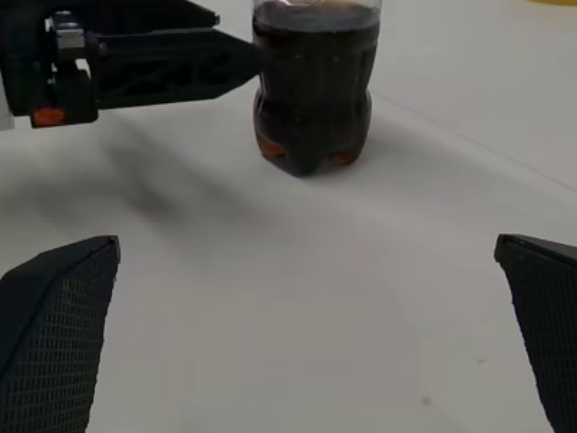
**Does the camera see the surface at (267, 250) at a greater distance than the surface at (9, 149)?**
no

**Estimate the camera's range to the surface at (333, 251). Use millimeters. Digits only.**
255

**How distant is the surface at (267, 250) from the surface at (372, 167), in millimeters? Digits only.**
88

**I wonder if the surface at (405, 112) is further away from the camera than the surface at (15, 52).**
yes

